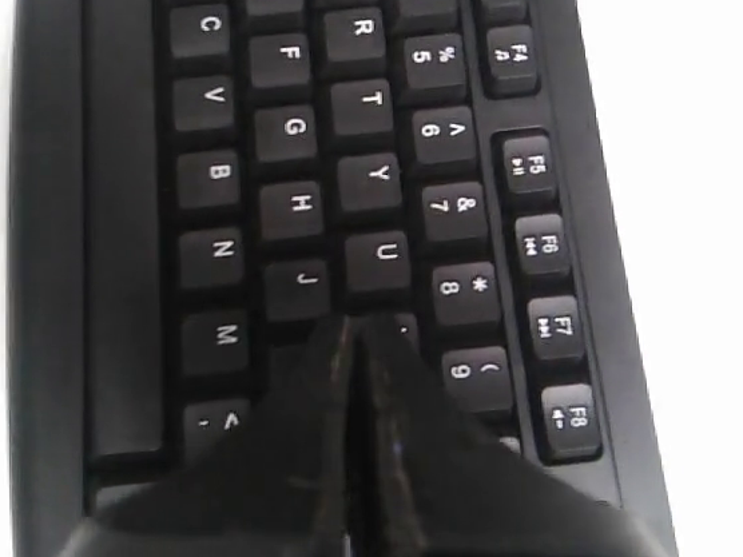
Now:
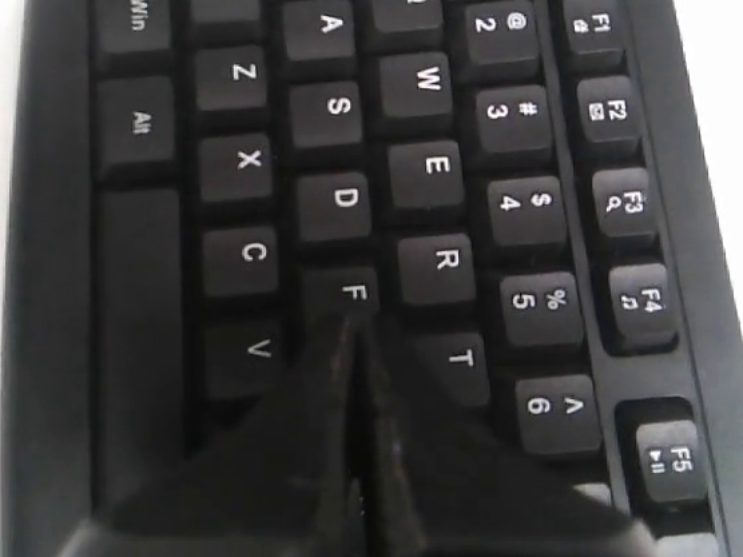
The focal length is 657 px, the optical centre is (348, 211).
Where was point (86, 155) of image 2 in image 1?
out of view
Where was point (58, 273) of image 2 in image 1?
[54, 46]
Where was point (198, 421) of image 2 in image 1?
[166, 148]
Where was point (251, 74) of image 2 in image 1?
out of view
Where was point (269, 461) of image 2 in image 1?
on the gripper
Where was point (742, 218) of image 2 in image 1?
[600, 11]
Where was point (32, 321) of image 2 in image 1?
[34, 83]
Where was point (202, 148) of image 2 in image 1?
out of view
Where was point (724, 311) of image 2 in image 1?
[575, 64]
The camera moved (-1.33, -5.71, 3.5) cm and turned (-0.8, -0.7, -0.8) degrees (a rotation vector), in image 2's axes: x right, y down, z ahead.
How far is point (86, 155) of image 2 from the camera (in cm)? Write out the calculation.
In image 1: out of view, so can't triangulate
Estimated depth ≈ 13.7 cm
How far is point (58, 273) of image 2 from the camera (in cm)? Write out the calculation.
In image 1: (54, 46)
Lens distortion: small
With the camera's turn undone = (54, 46) rotated by (0.8, 0.7, 0.8) degrees = (65, 33)
Parallax in y = 33 - 273 = -240 px
Pixels from centre = 33 - 211 = -178 px
Depth = (focal length × move down - pixels from centre × move ahead) / parallax = (657 × (-5.71) - (-178) × 3.5) / (-240) = (-3751.47 - (-623)) / (-240) = -3128.47 / (-240) = 13.0 cm
